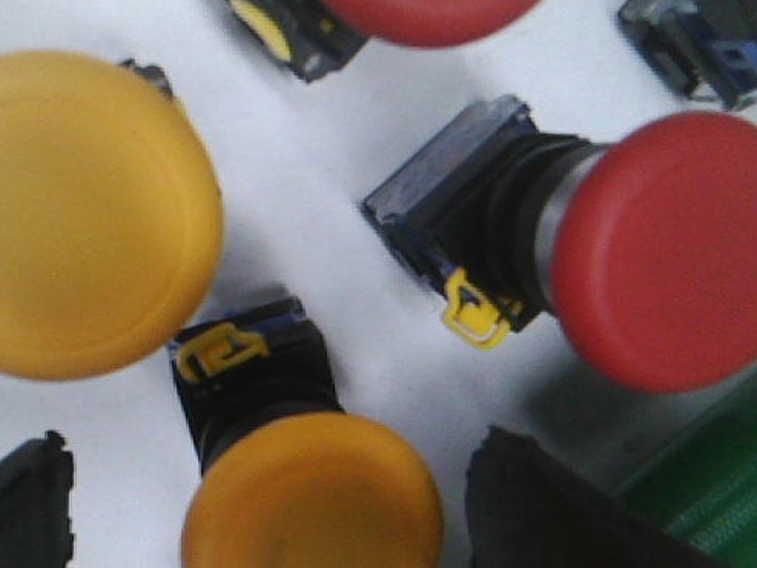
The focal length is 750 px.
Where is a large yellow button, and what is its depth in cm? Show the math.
Position in the image: (49, 209)
Endpoints: (50, 52), (50, 378)
Size in pixels = 378 − 52 = 326 px
Actual size ≈ 3.7 cm
Depth = focal length × actual size ÷ size in pixels = 750 × 3.7 ÷ 326 = 8.5 cm
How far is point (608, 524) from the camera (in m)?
0.086
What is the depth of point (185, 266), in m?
0.088
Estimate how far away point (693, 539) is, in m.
0.125
